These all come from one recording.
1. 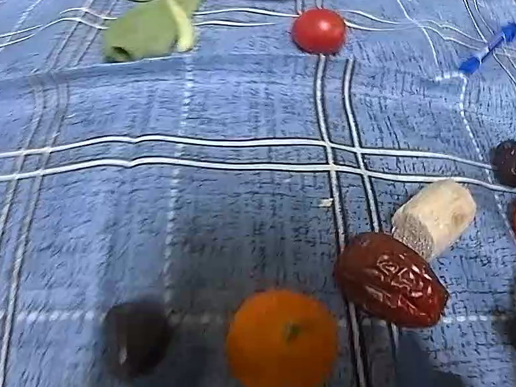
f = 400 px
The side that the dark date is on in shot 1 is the right.
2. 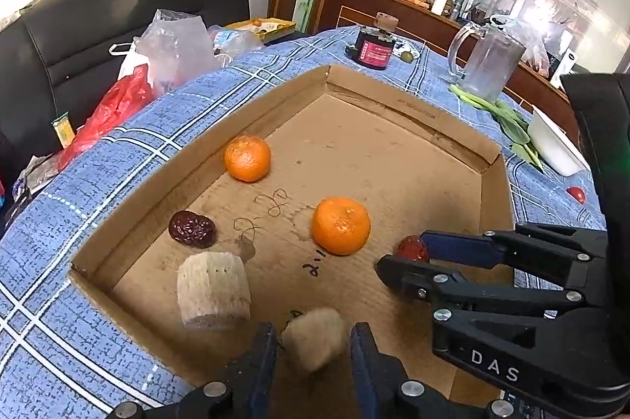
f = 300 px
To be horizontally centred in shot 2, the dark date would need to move right.
